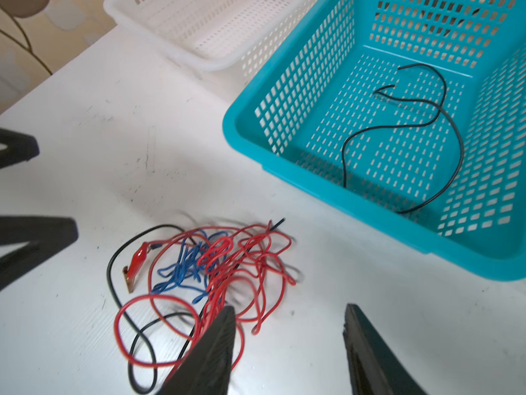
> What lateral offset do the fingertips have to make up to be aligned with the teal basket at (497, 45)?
right 284 millimeters
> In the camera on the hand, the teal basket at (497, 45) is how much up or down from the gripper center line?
up 121 millimeters
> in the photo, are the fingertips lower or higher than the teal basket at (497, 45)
lower
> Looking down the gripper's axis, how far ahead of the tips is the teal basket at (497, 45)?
about 292 millimeters
